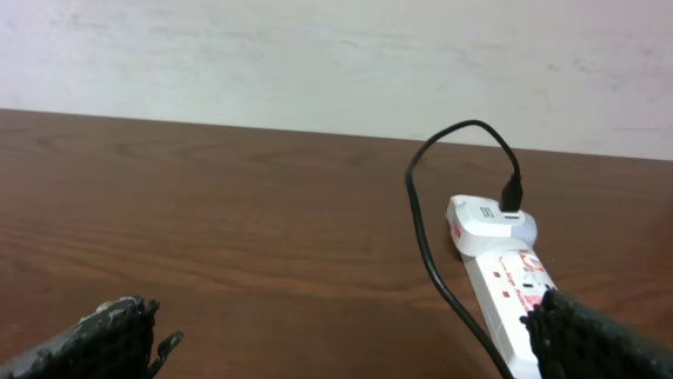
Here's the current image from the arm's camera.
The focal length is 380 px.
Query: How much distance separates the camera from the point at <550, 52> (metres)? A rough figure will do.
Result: The point at <550, 52> sits about 0.54 m away.
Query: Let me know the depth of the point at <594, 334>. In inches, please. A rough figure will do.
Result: About 3 in from the camera.
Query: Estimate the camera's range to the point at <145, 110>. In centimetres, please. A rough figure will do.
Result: Approximately 60 cm.
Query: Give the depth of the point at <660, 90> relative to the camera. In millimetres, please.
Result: The point at <660, 90> sits about 555 mm away.
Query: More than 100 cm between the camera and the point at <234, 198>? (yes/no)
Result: no
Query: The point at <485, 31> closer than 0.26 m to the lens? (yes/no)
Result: no
